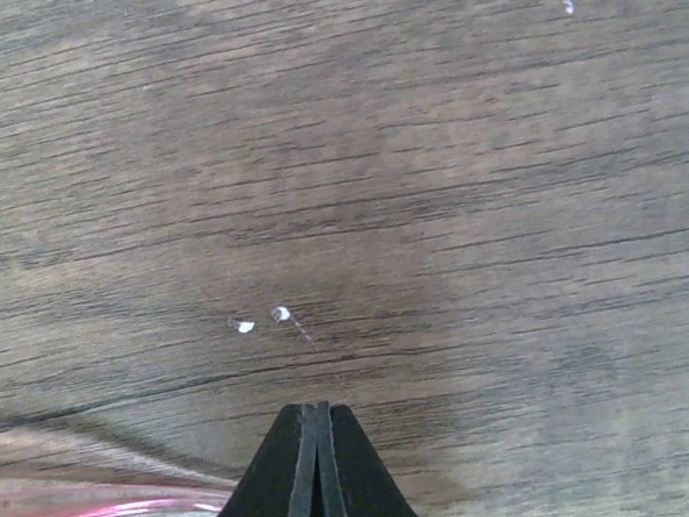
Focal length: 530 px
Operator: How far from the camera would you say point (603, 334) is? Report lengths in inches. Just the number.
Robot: 4.2
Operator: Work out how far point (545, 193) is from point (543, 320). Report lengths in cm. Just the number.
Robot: 2.5
